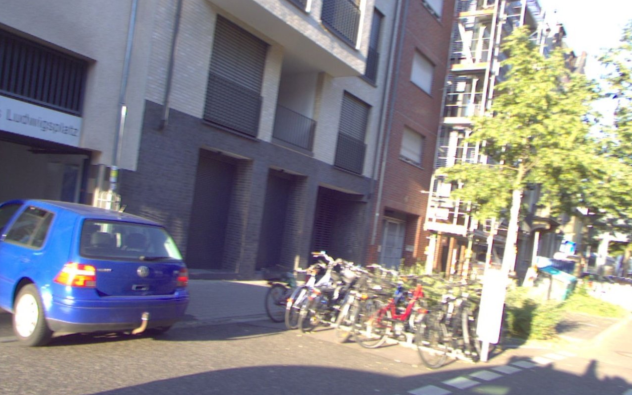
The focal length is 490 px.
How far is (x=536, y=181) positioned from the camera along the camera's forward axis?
11.6 meters

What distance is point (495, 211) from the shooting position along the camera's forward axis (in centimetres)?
1051

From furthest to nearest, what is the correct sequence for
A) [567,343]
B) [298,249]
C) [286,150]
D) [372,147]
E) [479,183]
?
[372,147]
[298,249]
[286,150]
[479,183]
[567,343]

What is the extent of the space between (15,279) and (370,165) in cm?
1255

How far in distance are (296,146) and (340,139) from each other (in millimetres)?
1629

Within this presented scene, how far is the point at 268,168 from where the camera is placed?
12363 millimetres

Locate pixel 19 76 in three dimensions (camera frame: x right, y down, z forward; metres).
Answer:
(-5.48, -2.15, 9.15)

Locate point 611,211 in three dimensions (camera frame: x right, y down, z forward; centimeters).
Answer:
(1113, 54, 1869)

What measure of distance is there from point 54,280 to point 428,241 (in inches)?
695

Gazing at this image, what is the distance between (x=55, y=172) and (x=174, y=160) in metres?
2.60

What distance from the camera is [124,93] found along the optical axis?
892cm

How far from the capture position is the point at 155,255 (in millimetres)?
5439

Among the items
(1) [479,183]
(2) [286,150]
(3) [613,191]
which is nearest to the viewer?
(1) [479,183]

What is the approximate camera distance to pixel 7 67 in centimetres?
912

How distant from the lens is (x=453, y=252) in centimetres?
2318

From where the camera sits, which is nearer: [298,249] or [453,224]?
[298,249]

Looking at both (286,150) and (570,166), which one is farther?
(286,150)

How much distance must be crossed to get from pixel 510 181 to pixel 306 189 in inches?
210

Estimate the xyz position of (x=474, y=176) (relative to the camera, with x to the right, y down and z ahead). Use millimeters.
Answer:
(3592, -446, 11299)

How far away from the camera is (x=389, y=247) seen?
19338 millimetres

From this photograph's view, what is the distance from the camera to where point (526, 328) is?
31.3 feet

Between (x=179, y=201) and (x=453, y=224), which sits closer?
(x=179, y=201)

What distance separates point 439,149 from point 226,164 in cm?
1033
